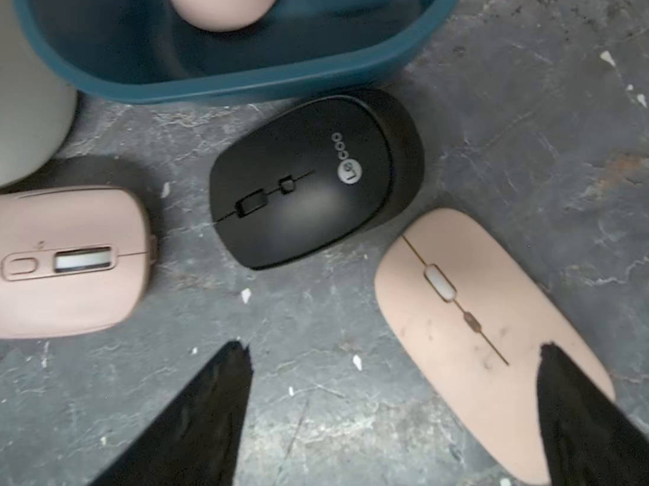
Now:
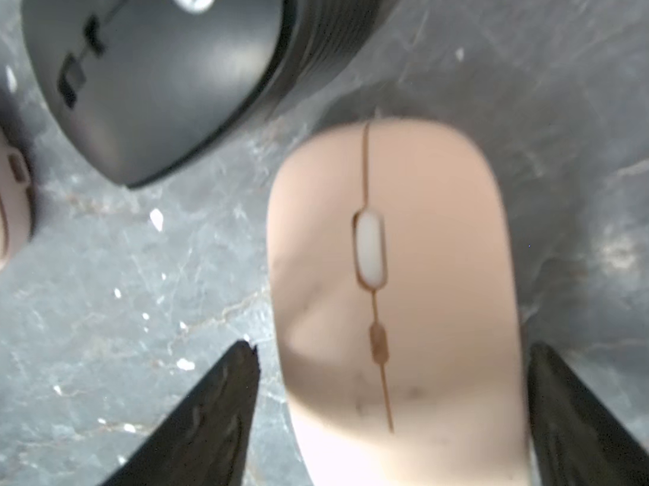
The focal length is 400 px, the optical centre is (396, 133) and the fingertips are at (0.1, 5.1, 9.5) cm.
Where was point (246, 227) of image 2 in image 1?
[309, 305]
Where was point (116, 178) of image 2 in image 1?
[245, 262]
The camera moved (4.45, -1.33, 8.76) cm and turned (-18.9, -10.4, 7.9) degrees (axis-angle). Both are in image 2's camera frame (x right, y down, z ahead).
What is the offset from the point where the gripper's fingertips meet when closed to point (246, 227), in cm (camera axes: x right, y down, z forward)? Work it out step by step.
In image 1: (309, 305)
Lens distortion: small
Without the rotation = (309, 305) rotated by (18.9, 10.4, -7.9) degrees = (401, 166)
Shift in x = 401 - 246 = 155 px
Pixels from centre = 401 - 396 = 5 px
Depth = (focal length × move right - pixels from centre × move ahead) / shift = (400 × 4.45 - 5 × 8.76) / 155 = (1780 - 43.8) / 155 = 1736.2 / 155 = 11.2 cm
Right of the camera ≈ -4.2 cm
Down from the camera ≈ 2.4 cm
From the fingertips = (right, down, depth) - fingertips = (-4.2, 2.4, 11.2) - (0.1, 5.1, 9.5) = (-4.3, -2.7, 1.7) cm
Between the fingers? no
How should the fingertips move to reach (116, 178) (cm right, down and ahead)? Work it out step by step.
In image 1: (245, 262)
Lens distortion: small
Without the rotation = (245, 262) rotated by (18.9, 10.4, -7.9) degrees = (338, 136)
Shift in x = 338 - 116 = 222 px
Pixels from centre = 338 - 396 = -58 px
Depth = (focal length × move right - pixels from centre × move ahead) / shift = (400 × 4.45 - (-58) × 8.76) / 222 = (1780 - (-508.08)) / 222 = 2288.08 / 222 = 10.3 cm
Right of the camera = (x - centre x) × depth / focal length = (116 - 396) × 10.3 / 400 = -7.2 cm
Down from the camera = (y - centre y) × depth / focal length = (178 - 133) × 10.3 / 400 = 1.2 cm
From the fingertips = (right, down, depth) - fingertips = (-7.2, 1.2, 10.3) - (0.1, 5.1, 9.5) = (-7.3, -3.9, 0.8) cm
Between the fingers? no
